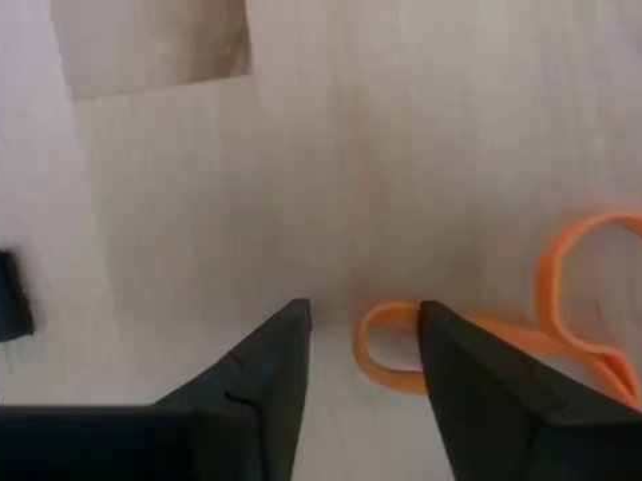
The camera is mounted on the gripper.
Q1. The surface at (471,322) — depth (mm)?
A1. The depth is 91 mm.

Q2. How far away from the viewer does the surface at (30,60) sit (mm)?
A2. The depth is 100 mm.

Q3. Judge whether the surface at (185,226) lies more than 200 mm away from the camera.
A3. nope

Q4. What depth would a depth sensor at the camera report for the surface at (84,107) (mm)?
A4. Somewhere near 101 mm.

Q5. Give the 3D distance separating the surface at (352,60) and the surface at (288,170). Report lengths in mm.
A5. Looks like 27 mm.

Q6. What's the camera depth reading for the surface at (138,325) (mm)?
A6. About 112 mm.

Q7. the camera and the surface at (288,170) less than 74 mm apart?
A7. nope

